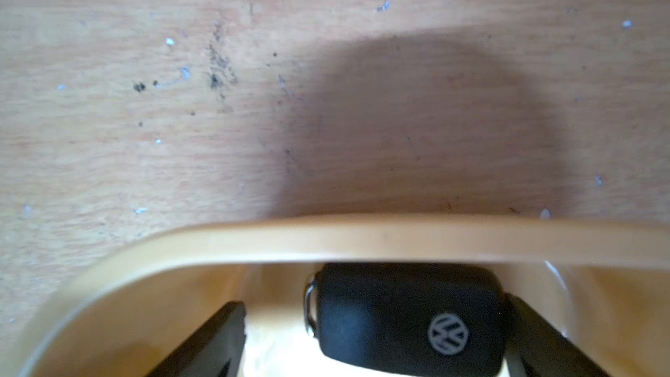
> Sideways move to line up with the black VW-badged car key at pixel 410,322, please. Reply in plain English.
The arm's lateral step to align the jaws with the black VW-badged car key at pixel 410,322 is 1.3cm to the right.
